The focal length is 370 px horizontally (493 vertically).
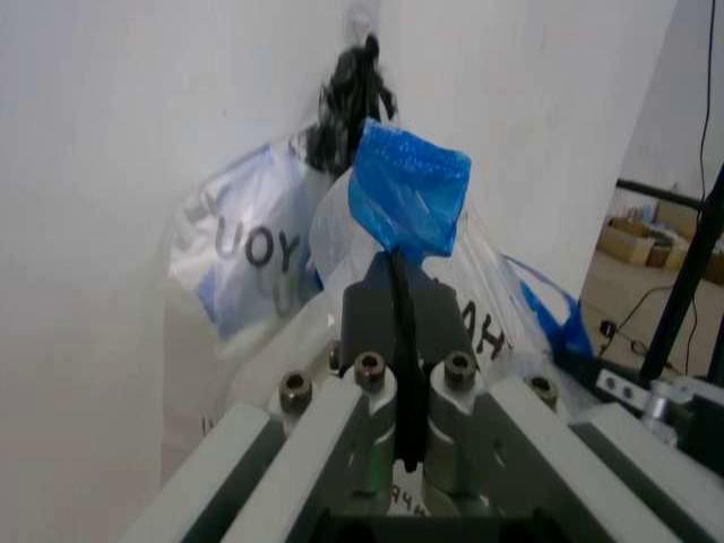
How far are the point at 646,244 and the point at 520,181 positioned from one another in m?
3.407

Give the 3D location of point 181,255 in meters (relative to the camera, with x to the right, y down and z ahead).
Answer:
(-0.171, -0.014, 0.347)

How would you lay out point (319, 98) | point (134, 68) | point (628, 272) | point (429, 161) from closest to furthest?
1. point (429, 161)
2. point (134, 68)
3. point (319, 98)
4. point (628, 272)

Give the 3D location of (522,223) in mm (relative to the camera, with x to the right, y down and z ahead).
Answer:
(251, -61, 570)

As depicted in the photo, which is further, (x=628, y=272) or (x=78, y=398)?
(x=628, y=272)

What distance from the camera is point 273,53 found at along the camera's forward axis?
364 millimetres

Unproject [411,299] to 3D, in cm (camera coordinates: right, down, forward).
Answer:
(1.5, 0.5, 11.1)

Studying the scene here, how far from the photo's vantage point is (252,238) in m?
0.357

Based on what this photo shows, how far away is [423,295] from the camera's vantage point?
0.114 metres

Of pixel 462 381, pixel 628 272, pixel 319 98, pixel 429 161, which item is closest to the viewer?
pixel 462 381

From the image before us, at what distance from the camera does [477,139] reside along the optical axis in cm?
49.3

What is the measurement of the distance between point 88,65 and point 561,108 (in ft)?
1.890

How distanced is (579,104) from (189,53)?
532 millimetres

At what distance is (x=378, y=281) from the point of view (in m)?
0.123

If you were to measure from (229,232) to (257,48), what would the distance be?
139 mm

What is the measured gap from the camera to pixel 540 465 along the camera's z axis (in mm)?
62

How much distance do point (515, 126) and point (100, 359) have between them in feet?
1.816

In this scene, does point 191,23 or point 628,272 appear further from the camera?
point 628,272

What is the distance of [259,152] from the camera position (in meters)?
0.363

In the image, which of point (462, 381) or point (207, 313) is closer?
point (462, 381)

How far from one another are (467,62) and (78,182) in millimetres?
432

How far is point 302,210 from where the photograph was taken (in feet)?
1.229

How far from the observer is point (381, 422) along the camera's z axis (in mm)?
86
